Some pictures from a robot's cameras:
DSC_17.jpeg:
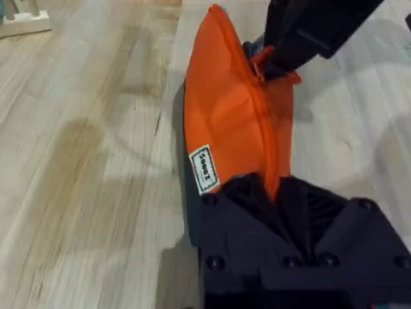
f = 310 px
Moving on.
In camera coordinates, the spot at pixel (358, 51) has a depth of 469 millimeters.
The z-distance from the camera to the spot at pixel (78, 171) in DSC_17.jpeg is 263 millimeters.
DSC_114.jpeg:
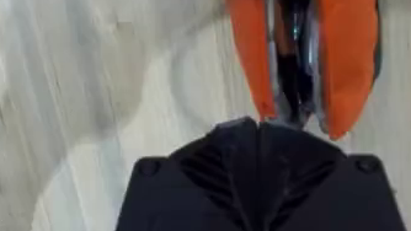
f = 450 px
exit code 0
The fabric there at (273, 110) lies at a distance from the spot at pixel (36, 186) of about 266 millimeters.
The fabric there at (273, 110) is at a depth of 242 millimeters.
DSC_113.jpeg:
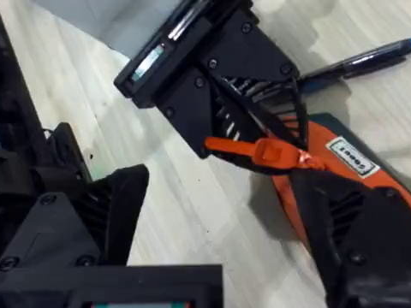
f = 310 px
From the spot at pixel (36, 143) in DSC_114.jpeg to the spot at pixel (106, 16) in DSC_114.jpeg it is 134 millimeters.
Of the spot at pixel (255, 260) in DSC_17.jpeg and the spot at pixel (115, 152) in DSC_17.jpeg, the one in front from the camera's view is the spot at pixel (255, 260) in DSC_17.jpeg.
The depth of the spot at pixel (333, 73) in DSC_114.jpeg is 218 millimeters.
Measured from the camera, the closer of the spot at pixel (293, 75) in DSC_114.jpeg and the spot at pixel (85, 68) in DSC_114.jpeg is the spot at pixel (293, 75) in DSC_114.jpeg.
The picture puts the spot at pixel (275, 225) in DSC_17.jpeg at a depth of 124 millimeters.
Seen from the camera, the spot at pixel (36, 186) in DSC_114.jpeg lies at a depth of 421 millimeters.
